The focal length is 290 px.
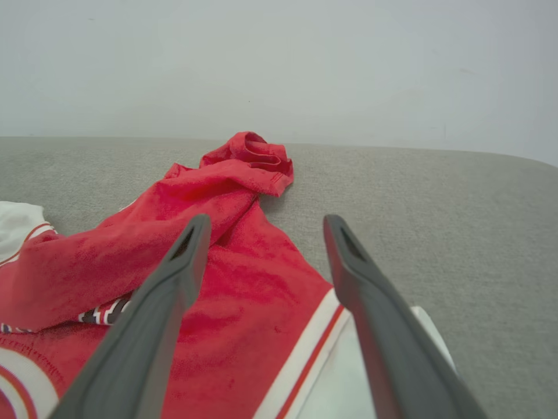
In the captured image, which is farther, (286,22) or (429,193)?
(286,22)

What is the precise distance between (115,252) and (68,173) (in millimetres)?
237

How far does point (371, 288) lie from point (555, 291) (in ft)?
0.713

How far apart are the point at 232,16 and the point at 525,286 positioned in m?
0.520

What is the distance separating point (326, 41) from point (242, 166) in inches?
13.66

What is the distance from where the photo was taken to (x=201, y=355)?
0.154 meters

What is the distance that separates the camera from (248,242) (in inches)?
8.38

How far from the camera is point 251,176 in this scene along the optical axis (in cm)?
23.7

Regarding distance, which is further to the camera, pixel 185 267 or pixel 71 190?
pixel 71 190

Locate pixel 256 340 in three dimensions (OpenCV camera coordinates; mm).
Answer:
(-13, 74, 162)

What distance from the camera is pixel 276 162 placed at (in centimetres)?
28.7

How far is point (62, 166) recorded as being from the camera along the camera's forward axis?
33.9 cm

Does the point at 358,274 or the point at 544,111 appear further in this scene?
the point at 544,111

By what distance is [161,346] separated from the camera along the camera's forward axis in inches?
2.56

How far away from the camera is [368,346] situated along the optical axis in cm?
7.2

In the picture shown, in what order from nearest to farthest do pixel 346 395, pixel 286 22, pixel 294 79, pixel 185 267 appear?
pixel 185 267 < pixel 346 395 < pixel 286 22 < pixel 294 79

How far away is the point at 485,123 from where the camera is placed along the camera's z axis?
520mm

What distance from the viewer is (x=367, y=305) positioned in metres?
0.075

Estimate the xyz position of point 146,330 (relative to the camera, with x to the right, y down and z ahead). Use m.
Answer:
(-0.031, 0.029, 0.065)

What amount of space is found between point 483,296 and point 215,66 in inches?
20.35

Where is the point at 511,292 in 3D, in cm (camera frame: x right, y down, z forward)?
(16.3, 5.8, 20.4)

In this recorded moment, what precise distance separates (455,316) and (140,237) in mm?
206

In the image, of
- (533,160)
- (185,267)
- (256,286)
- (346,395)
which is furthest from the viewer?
(533,160)
